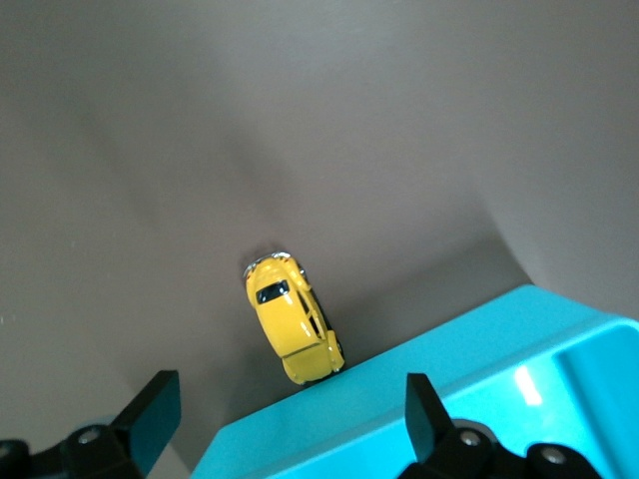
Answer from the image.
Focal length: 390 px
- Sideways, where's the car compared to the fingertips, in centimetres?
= left by 1.1
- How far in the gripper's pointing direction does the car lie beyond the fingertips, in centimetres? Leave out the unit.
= 11.9
